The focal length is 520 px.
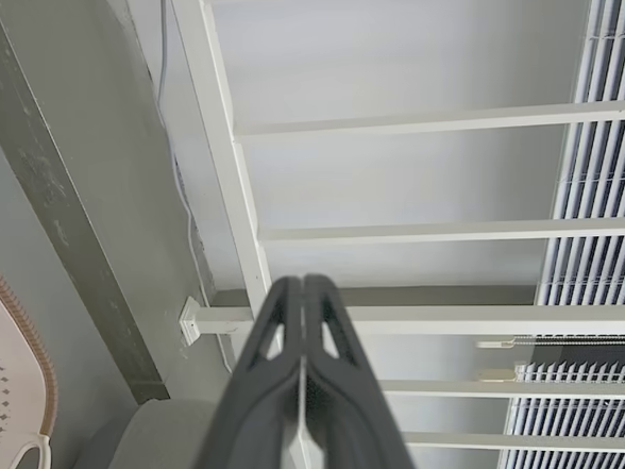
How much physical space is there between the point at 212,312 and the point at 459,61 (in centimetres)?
64.1

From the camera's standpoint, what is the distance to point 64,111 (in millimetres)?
653

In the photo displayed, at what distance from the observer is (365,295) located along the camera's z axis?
120.4cm

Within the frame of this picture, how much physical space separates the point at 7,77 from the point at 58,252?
0.831 feet

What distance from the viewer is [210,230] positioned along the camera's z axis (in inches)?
44.92

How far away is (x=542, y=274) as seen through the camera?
92.2 cm

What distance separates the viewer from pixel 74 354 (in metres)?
0.755

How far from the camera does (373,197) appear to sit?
107.9cm

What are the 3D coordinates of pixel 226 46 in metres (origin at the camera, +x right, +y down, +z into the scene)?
(-0.151, -0.332, 0.926)

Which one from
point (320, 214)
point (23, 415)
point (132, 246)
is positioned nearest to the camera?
point (23, 415)

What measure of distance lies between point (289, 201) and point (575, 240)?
0.539m

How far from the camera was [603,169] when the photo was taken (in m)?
0.789

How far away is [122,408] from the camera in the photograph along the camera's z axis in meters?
0.878

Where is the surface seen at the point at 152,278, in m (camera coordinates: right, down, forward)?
(-0.274, 0.074, 0.873)

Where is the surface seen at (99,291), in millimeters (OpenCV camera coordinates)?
(-324, 87, 768)

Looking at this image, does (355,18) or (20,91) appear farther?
(355,18)

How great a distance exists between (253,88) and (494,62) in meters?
0.420

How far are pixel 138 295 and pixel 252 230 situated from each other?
0.212 metres

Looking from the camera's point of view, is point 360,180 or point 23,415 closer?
point 23,415

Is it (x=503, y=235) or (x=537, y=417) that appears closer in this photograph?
(x=503, y=235)

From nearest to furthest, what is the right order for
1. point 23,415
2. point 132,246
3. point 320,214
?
point 23,415, point 132,246, point 320,214

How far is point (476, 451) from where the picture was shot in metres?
1.288

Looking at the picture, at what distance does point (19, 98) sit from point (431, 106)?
66.6cm
